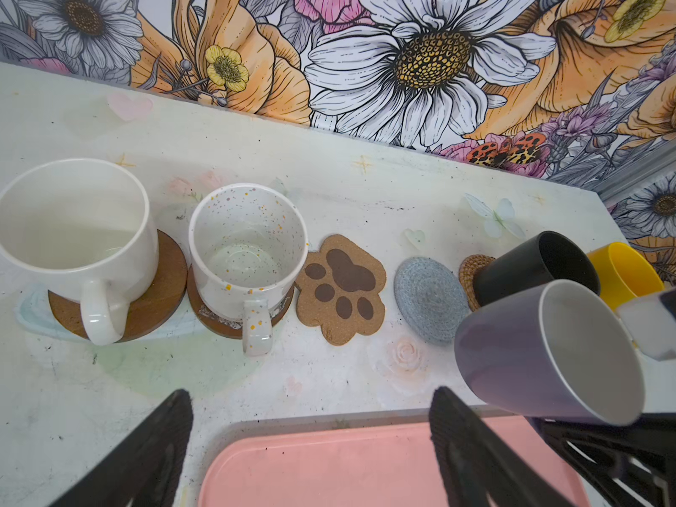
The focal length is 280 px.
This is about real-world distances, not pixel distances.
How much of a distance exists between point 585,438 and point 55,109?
58.1 cm

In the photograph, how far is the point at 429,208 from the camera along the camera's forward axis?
462 millimetres

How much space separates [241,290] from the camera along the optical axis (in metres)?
0.189

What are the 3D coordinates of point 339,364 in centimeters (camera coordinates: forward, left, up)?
(30.1, 0.1, -10.7)

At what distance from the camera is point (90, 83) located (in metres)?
0.339

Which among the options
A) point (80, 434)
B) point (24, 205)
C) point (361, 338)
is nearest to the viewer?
point (24, 205)

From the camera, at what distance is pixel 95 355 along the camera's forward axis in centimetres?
22.5

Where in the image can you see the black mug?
[532,267]

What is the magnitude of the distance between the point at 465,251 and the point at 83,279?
44.7cm

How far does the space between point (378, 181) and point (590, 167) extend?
1.734ft

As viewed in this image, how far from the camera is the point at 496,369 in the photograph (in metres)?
0.226

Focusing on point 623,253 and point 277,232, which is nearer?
point 277,232

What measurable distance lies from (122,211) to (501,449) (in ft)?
0.878

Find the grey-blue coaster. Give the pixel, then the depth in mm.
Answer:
(429, 302), 372 mm

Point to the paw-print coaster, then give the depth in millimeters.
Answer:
(339, 287), 334 millimeters

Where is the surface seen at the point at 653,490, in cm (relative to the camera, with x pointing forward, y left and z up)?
(19.9, -19.2, -13.6)

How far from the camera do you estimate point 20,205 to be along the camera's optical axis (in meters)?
0.161

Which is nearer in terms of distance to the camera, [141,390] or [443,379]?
[141,390]

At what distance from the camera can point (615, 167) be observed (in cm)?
67.1

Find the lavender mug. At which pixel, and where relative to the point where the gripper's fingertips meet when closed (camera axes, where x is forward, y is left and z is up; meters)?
(545, 351), offset (0.097, -0.138, -0.009)

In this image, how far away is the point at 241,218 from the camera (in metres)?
0.255
